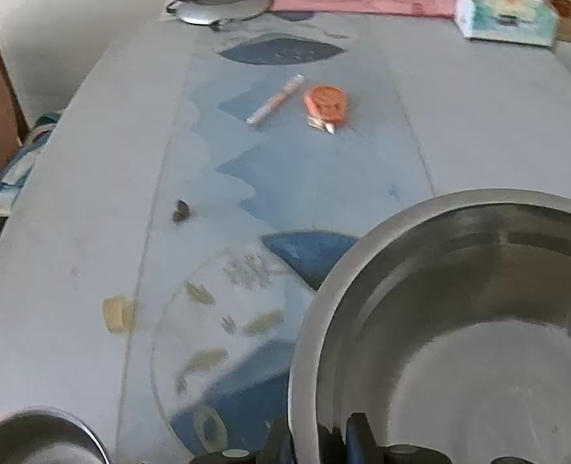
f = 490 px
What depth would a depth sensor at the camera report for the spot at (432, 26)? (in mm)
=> 817 mm.
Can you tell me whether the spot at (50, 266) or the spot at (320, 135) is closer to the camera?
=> The spot at (50, 266).
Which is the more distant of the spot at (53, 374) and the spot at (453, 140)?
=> The spot at (453, 140).
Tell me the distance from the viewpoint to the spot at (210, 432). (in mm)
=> 344 mm.
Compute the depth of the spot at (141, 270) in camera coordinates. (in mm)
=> 458 mm.
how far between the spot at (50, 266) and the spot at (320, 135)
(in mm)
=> 339 mm.
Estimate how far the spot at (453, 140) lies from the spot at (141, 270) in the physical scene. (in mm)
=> 387 mm.
